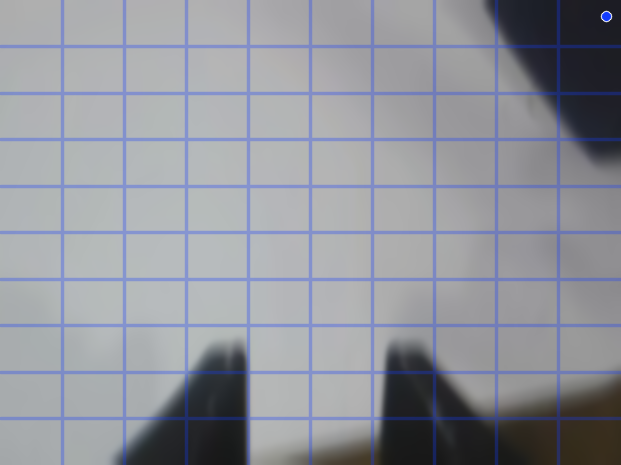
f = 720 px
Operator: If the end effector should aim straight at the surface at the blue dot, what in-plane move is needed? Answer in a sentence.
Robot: You point straight at the surface at the blue dot after moving 14.7cm to the right and 3.4cm up.
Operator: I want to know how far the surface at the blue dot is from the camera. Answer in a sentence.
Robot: The surface at the blue dot appears at a camera distance of 35.5cm.
